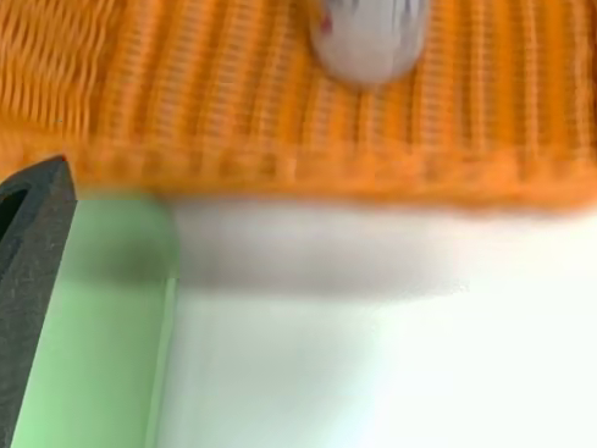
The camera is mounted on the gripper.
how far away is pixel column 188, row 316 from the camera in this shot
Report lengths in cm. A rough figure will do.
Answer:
about 33 cm
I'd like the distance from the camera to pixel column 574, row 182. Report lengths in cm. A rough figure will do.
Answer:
about 26 cm
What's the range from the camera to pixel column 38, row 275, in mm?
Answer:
about 105 mm
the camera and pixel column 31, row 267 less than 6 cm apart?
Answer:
no
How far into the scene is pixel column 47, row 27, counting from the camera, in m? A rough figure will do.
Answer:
about 0.35 m
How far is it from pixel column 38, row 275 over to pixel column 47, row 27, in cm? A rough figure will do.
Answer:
about 27 cm
